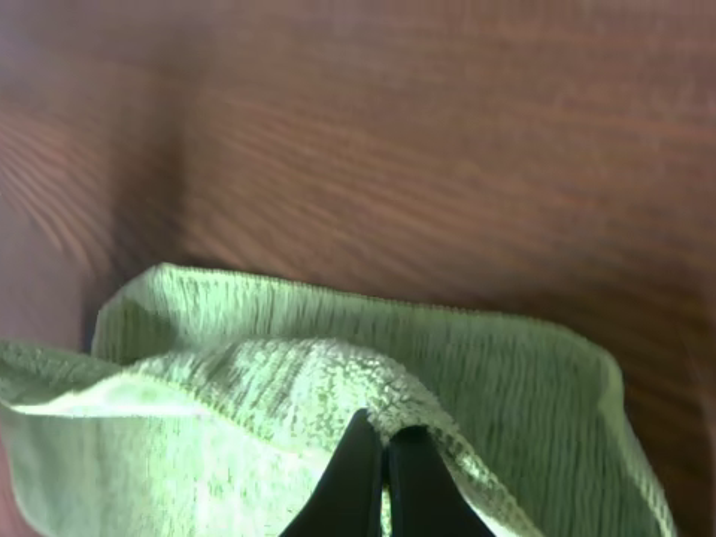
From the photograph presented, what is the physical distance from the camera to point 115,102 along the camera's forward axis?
0.35m

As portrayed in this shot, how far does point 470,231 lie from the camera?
0.542 feet

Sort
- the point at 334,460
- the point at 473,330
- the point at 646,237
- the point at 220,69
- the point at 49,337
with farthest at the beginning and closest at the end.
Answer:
the point at 49,337, the point at 220,69, the point at 473,330, the point at 646,237, the point at 334,460

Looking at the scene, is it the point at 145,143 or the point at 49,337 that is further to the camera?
the point at 49,337

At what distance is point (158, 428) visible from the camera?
23.4cm

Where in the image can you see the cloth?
(281, 390)

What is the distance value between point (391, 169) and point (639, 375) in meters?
0.11

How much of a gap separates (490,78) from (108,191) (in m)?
0.27

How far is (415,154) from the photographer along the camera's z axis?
0.603ft

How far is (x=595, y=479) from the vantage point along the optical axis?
0.420 ft

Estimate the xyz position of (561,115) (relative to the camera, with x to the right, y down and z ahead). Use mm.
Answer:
(66, -49, 152)

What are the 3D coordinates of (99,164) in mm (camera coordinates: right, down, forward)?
(-181, -73, 345)

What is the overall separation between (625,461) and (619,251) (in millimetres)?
58

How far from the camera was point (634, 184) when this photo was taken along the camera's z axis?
0.14 metres

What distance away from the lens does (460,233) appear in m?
0.17

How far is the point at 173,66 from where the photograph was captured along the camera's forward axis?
0.30m

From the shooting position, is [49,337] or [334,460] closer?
[334,460]

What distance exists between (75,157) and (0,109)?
21.0 centimetres
